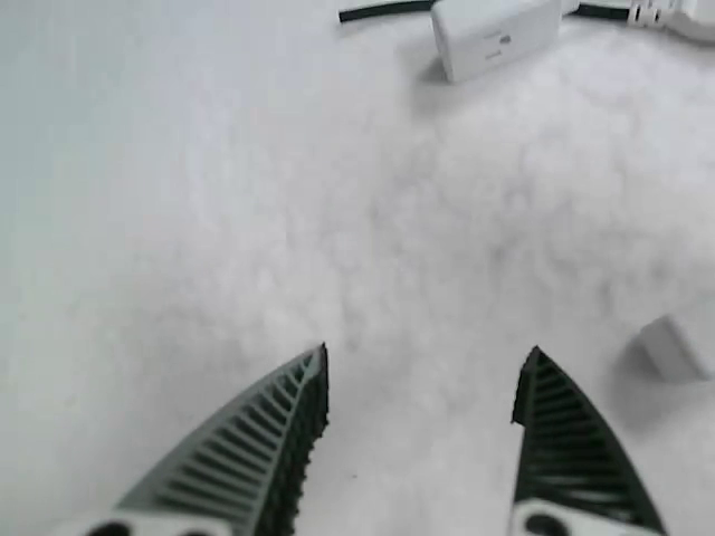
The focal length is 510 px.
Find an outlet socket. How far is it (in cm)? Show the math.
Position in the image: (492, 32)
Endpoints: (436, 41), (552, 41)
Span in the image = 552 − 436 = 116 px
Real span ≈ 4.2 cm
Distance = focal length × real span ÷ span in the image = 510 × 4.2 ÷ 116 = 18.5 cm
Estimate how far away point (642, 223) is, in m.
0.16
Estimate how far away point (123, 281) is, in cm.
20.7
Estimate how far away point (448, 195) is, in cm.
18.2
